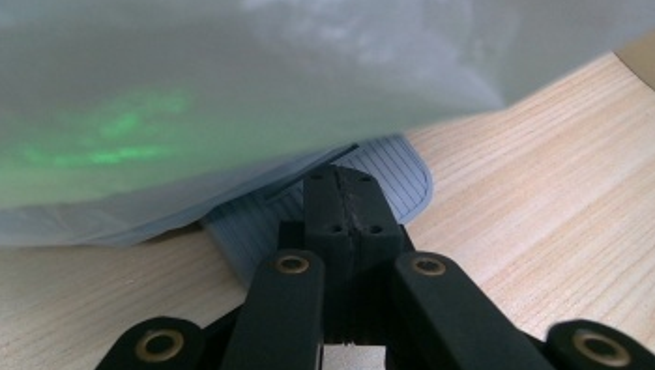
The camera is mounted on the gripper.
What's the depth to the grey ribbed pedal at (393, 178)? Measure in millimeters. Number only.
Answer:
131
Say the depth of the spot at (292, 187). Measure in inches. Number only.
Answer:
4.8
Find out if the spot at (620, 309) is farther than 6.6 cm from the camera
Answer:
yes
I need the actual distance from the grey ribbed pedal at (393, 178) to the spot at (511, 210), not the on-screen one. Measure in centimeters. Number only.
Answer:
5.7
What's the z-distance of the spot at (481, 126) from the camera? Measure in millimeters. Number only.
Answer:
177
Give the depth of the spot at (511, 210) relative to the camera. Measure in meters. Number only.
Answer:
0.158
